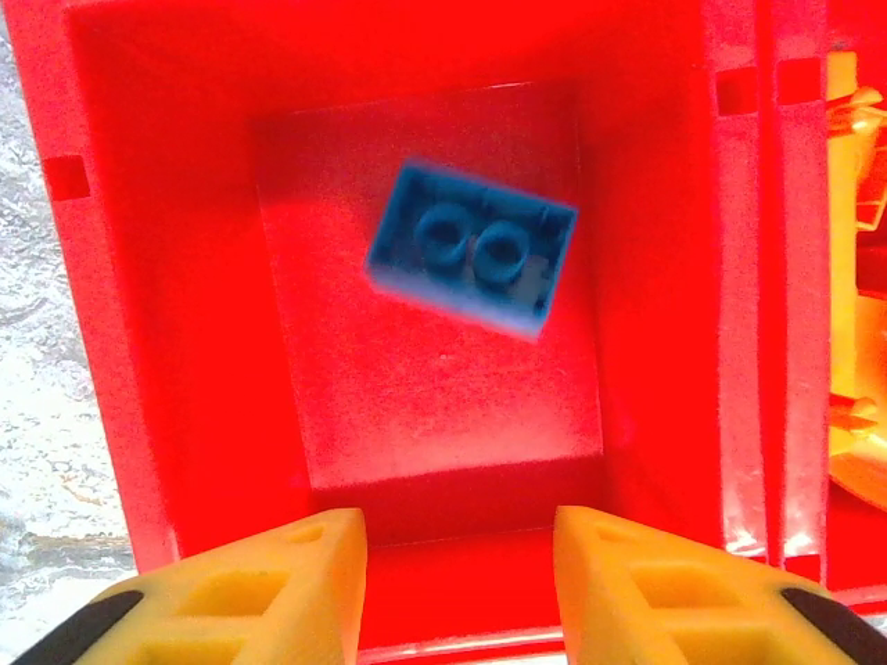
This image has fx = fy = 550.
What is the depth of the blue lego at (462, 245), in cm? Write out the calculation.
True size: about 5.0 cm
Edges: (383, 221), (559, 275)
Size in pixels = sqrt((559 - 383)^2 + (275 - 221)^2) = 184 px
Depth = focal length * true size / size in pixels = 550 * 5.0 / 184 = 14.9 cm
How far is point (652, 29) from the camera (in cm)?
10.3
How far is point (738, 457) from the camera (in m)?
0.10
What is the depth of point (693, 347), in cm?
10.5
